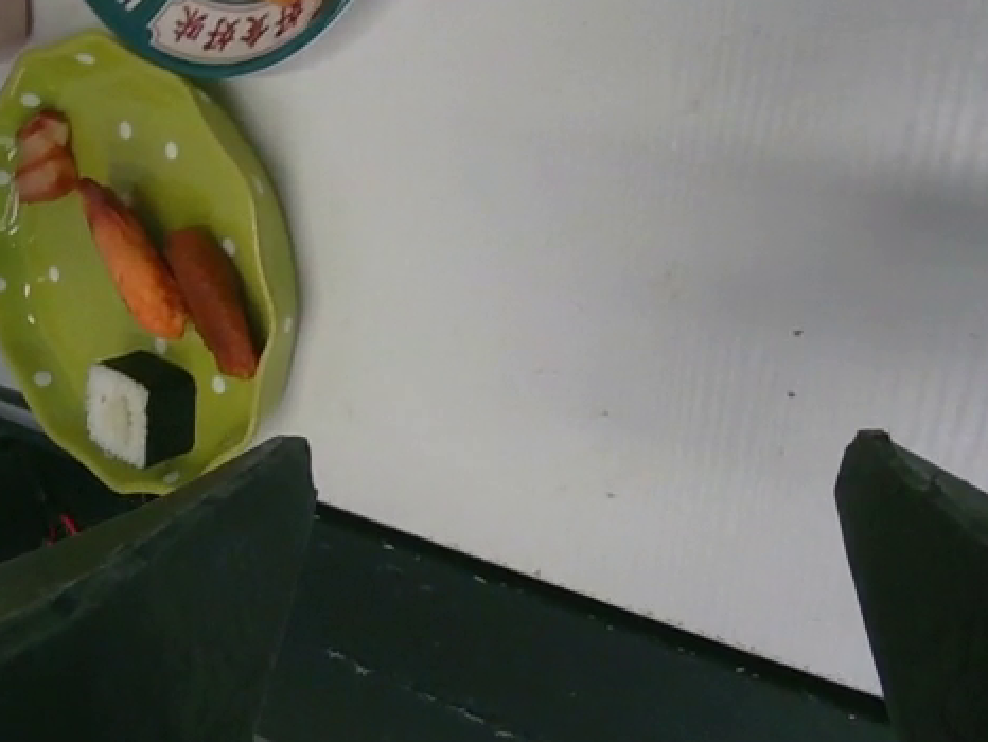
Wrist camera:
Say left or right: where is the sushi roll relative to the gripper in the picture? left
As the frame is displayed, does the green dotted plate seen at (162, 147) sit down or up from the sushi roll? up
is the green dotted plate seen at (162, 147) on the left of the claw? yes
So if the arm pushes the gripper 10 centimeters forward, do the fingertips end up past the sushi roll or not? no
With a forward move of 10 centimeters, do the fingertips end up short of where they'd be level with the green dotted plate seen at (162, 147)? yes
